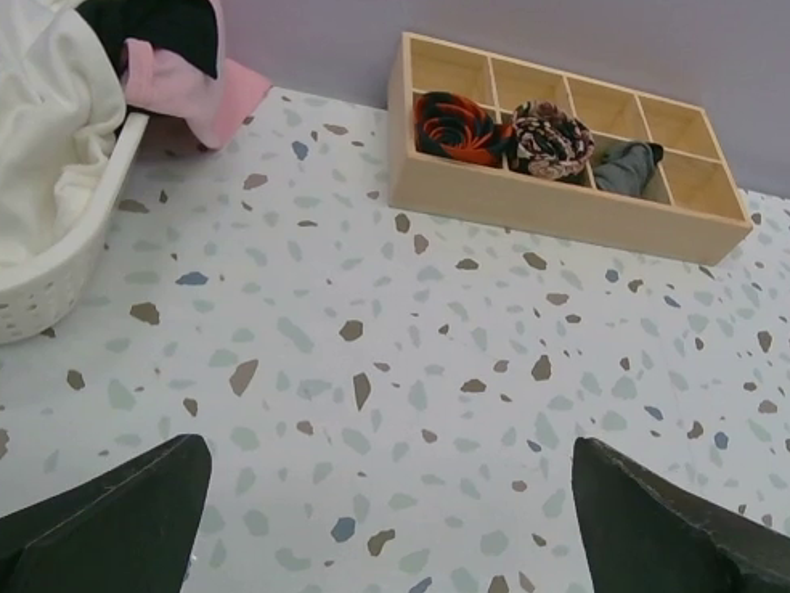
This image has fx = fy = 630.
To reach the white basket at (4, 306), the cloth at (456, 129) would have to move horizontally in the image, toward the left.
the depth move for the white basket at (4, 306) to reach the cloth at (456, 129), relative to the camera, is farther
In image terms, the vertical direction the cloth at (456, 129) must move to reach the white basket at (4, 306) is down.
